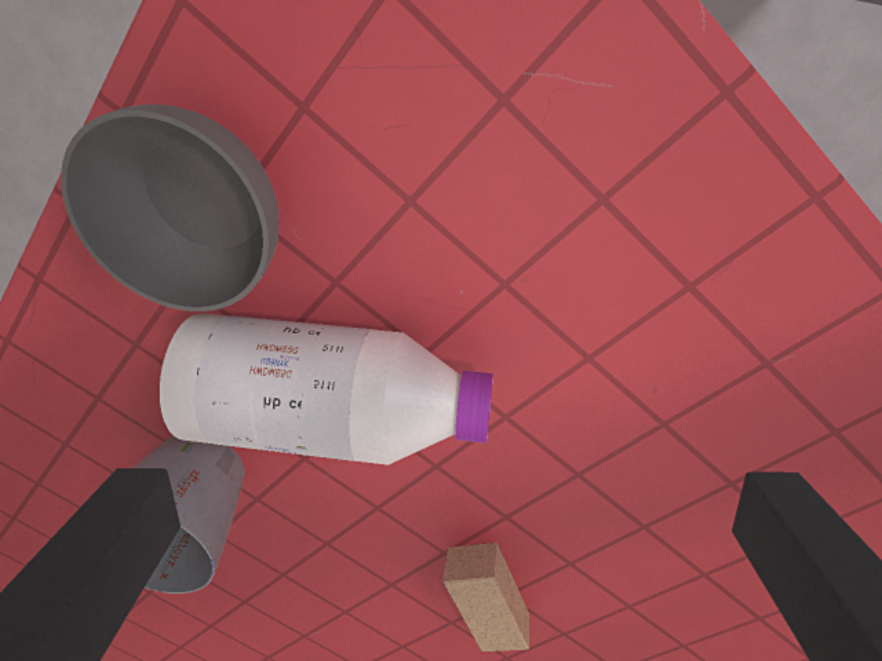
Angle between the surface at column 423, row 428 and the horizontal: 32°
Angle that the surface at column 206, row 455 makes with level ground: 78°
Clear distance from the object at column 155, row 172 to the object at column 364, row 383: 1 cm
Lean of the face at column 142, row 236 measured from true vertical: 33°
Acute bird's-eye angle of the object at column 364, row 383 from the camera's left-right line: 1°
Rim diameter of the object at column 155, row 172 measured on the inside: 8 cm
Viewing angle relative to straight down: 35°
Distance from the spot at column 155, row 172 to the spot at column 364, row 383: 12 cm
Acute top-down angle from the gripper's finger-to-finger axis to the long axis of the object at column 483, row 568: 71°
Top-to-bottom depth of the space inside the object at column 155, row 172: 3 cm
